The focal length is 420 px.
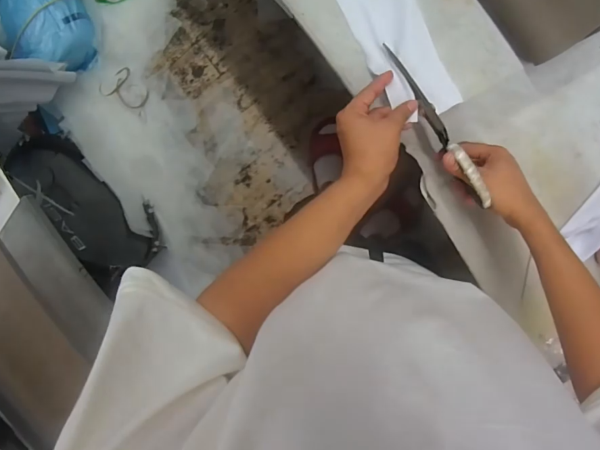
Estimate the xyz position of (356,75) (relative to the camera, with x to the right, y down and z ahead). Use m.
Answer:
(0.066, -0.193, 0.512)

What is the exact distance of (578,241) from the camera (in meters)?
0.514

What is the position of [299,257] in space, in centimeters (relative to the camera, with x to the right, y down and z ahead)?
(0.0, 3.0, 38.7)

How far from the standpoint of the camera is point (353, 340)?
0.986ft

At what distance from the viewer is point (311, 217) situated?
40.5cm

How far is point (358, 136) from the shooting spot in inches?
17.33

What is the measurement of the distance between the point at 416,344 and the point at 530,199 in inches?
9.31

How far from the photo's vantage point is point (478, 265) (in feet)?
1.813

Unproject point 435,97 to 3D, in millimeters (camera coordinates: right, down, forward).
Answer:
(157, -158, 473)

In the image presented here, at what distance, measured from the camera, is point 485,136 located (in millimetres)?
510

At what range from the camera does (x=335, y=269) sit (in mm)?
415

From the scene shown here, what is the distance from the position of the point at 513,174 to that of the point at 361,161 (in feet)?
0.574

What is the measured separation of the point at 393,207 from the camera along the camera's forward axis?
1.240m

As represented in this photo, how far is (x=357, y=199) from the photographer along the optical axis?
1.433ft
